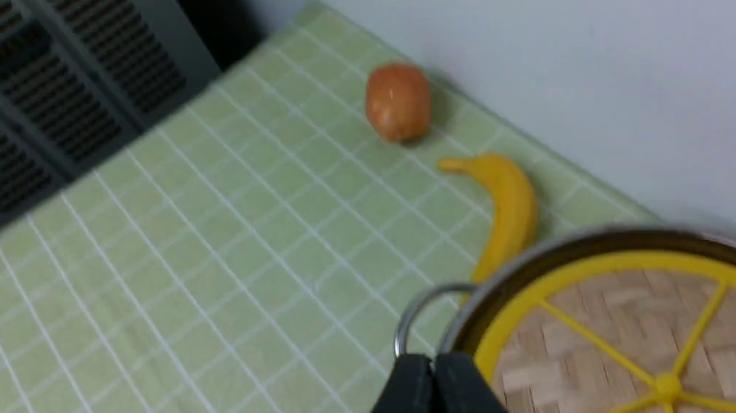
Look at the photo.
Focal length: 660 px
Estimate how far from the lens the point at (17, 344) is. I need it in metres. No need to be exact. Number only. 0.64
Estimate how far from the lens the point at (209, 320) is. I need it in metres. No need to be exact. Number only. 0.59
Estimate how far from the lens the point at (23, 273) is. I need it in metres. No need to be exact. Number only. 0.69
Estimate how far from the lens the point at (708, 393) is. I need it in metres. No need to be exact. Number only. 0.34
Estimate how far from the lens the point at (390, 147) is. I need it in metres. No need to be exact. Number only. 0.66
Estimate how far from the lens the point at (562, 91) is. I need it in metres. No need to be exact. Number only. 0.52
